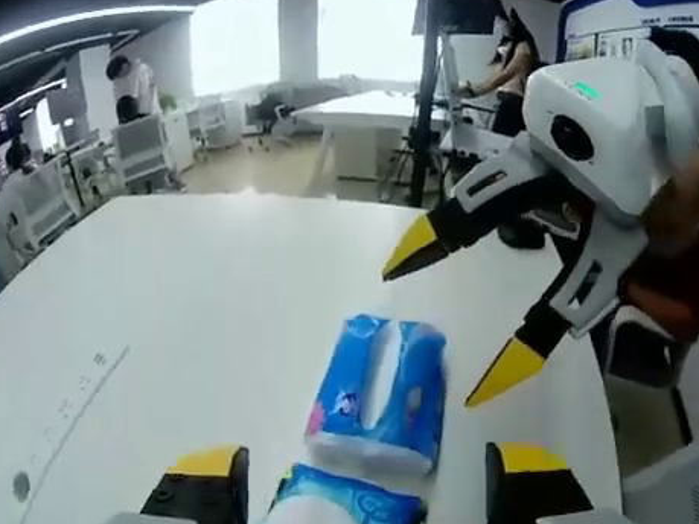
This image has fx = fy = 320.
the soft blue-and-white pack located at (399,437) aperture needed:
102 millimetres
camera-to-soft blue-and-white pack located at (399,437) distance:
210 millimetres
